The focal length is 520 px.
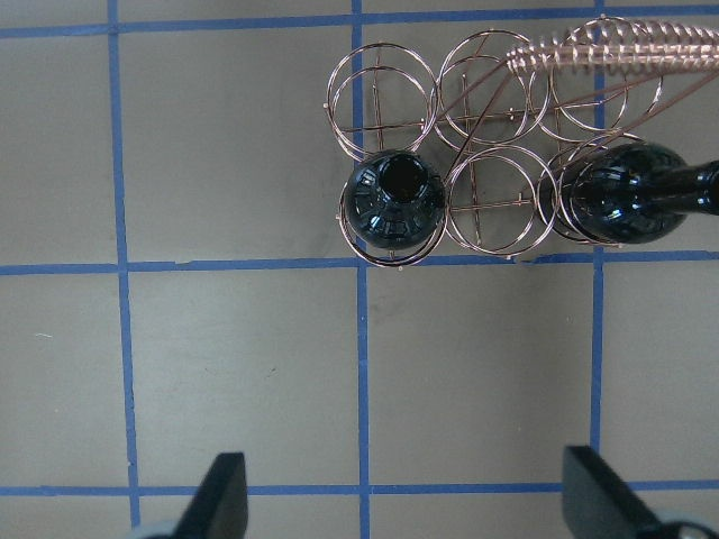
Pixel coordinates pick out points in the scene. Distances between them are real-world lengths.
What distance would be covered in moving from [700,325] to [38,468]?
70.8 cm

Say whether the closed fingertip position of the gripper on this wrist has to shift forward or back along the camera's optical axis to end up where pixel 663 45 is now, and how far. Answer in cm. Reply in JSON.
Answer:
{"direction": "forward", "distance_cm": 3.7}

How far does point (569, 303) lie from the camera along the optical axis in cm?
52.7

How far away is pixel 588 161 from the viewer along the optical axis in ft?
1.314

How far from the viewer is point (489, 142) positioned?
0.504 metres

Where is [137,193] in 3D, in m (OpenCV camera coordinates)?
(-0.233, -0.074, 0.528)

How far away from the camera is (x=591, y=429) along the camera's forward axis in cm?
53.6

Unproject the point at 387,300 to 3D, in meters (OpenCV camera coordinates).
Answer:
(0.021, 0.035, 0.531)

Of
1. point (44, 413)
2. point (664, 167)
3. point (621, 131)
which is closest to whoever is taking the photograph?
point (664, 167)

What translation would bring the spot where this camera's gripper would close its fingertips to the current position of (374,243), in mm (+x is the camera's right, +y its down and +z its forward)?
(-5, -76, 209)

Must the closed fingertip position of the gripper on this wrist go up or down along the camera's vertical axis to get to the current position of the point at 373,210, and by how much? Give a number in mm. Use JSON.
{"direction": "up", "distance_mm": 97}

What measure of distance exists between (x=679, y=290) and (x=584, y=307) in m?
0.096

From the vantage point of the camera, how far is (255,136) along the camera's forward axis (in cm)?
52.1

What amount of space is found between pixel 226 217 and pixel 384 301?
183 mm

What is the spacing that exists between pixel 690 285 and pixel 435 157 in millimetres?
288

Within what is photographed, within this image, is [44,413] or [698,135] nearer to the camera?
[698,135]

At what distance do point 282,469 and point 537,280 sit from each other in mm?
330

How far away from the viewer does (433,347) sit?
53.3 cm

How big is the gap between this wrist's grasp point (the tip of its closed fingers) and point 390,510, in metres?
0.435

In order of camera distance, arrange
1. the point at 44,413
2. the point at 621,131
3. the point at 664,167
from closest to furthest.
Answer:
the point at 664,167, the point at 621,131, the point at 44,413

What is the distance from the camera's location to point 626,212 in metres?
0.350

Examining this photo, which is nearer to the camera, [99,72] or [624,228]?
[624,228]

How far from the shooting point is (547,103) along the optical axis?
482 millimetres

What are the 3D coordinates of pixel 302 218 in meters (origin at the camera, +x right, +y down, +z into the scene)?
(-0.064, -0.049, 0.526)

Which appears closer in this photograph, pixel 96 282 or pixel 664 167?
pixel 664 167

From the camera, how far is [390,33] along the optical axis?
51.1 cm

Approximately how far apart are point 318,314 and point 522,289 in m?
0.210
